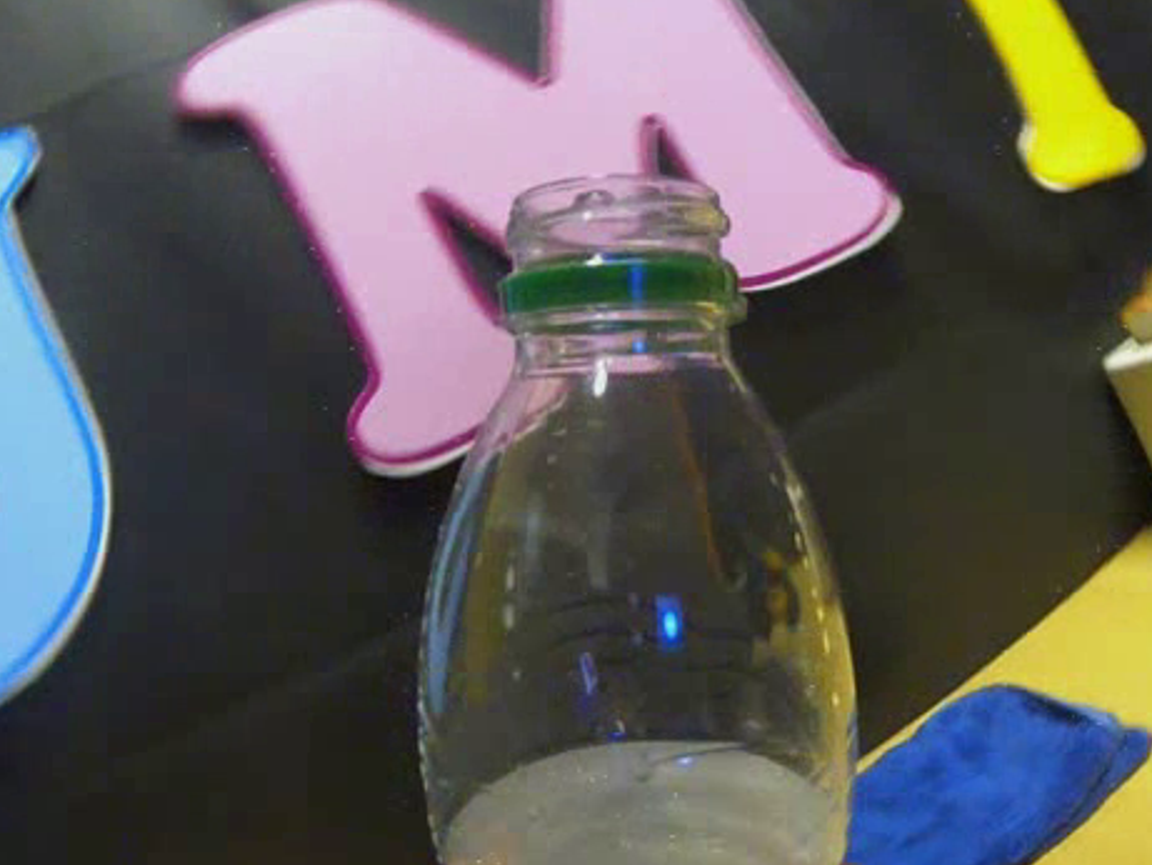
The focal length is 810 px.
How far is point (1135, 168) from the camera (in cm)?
52.1
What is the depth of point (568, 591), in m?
0.09
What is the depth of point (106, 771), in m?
0.34
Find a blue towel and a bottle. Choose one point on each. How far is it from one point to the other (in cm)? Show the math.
Blue towel: at (1010, 763), depth ≈ 37.0 cm
Bottle: at (633, 663), depth ≈ 9.0 cm
Offset across the image ≈ 22.9 cm
Depth offset = 37.0 - 9.0 = 28.0 cm
Total distance = sqrt(offset across the image^2 + depth offset^2) = sqrt(22.9^2 + 28.0^2) = 36.2 cm
